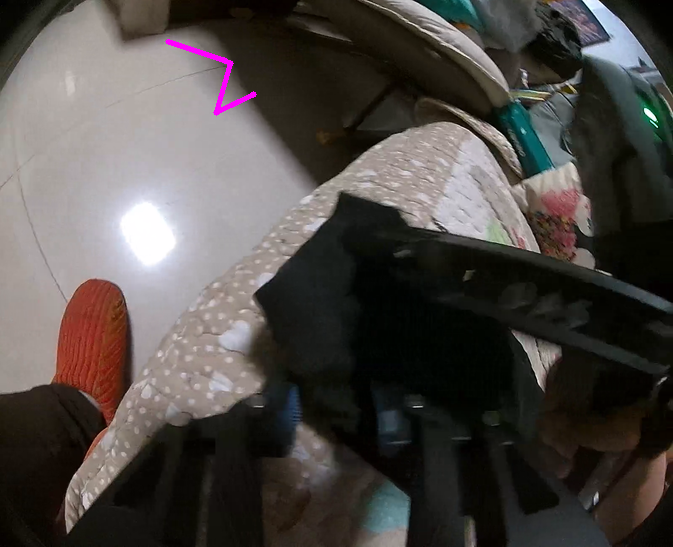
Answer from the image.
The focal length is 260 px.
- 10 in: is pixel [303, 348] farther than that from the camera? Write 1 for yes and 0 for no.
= 0
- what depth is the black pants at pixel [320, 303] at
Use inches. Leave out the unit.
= 4.2
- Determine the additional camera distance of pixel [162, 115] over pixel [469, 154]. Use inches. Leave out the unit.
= 3.0
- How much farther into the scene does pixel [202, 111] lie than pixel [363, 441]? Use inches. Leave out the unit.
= 12.8
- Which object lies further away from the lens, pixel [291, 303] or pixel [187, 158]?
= pixel [187, 158]
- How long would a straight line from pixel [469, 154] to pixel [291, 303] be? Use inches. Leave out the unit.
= 13.3
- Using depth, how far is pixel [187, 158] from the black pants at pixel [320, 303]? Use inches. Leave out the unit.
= 19.0
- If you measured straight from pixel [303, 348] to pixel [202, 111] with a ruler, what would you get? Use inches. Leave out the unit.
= 23.6
